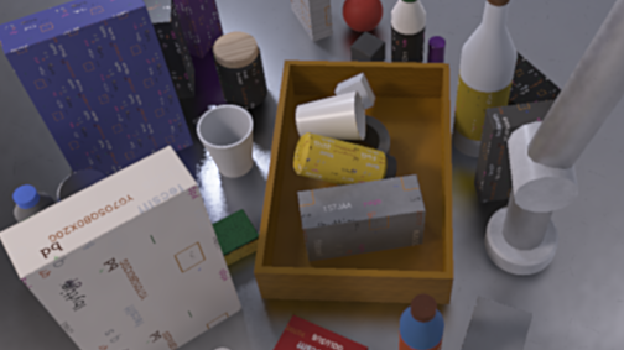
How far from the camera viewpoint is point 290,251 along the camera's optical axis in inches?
43.13

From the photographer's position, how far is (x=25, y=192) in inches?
41.58

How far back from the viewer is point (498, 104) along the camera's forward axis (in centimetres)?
107.6

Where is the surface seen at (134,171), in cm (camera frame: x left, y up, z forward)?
(18.7, 0.4, 82.5)

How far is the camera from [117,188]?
81.3 centimetres

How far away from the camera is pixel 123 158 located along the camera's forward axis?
1.184 meters

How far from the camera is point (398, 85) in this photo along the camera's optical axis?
4.026ft

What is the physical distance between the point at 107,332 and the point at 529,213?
0.535m

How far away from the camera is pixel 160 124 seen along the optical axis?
1.163 m

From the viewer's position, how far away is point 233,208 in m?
1.151

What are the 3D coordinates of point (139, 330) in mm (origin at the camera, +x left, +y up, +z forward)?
(210, -190, 943)

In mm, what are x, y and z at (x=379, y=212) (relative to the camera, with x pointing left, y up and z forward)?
(-91, -50, 1016)

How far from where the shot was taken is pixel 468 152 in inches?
45.98

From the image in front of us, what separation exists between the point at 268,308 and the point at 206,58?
0.494m
